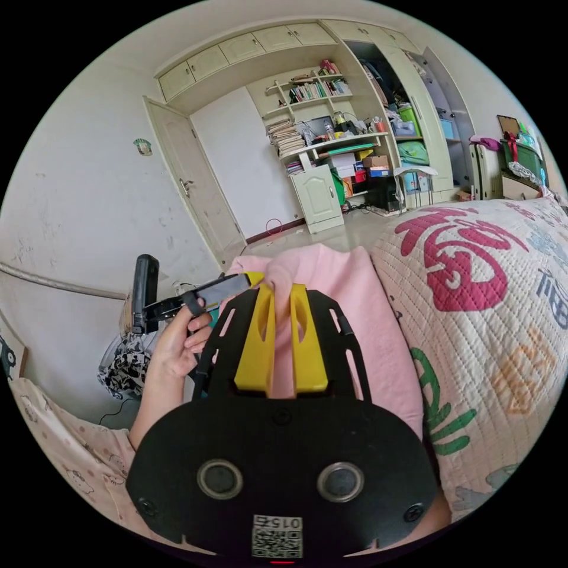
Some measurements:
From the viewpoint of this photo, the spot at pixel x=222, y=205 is 2.30 m away.
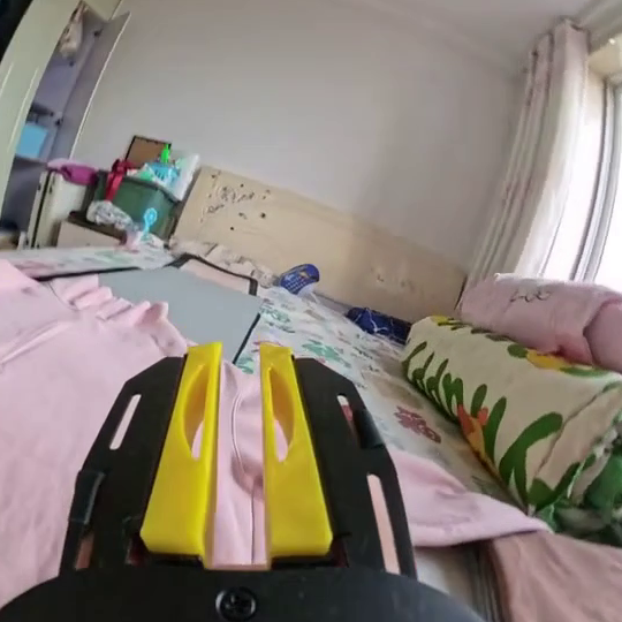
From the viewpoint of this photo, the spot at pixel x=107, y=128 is 2.33 m away.
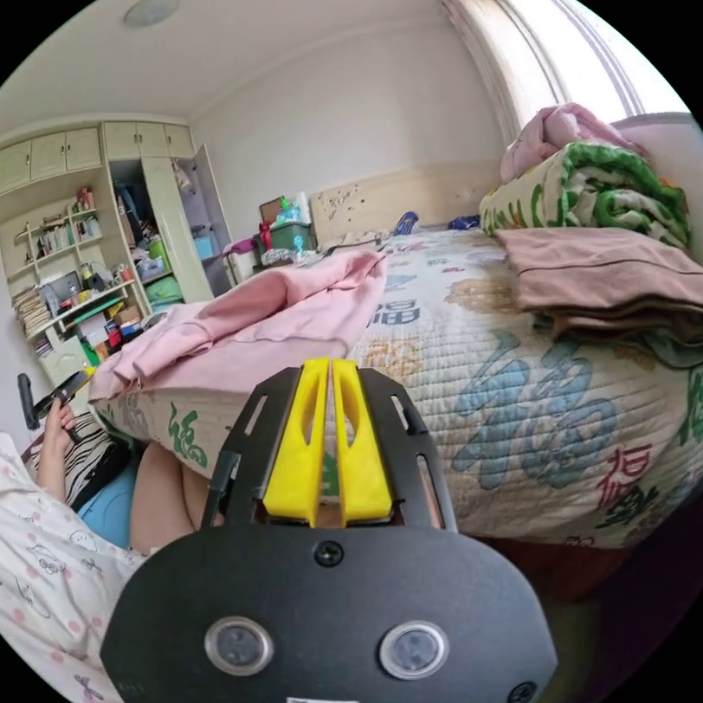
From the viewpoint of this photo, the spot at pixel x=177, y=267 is 2.55 m away.
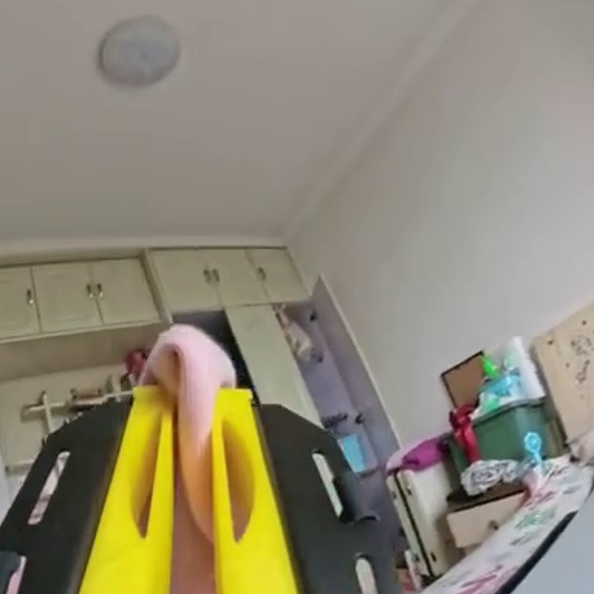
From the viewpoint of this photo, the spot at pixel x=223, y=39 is 2.61 m away.
